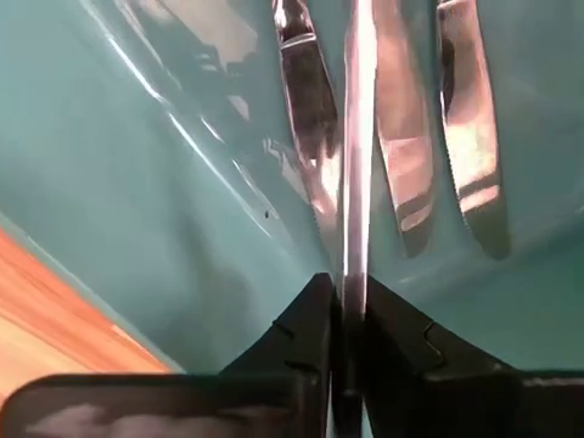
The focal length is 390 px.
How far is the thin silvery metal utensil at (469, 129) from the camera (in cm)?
15.8
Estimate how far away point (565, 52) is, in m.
0.14
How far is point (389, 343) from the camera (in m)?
0.07
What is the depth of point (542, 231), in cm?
17.3
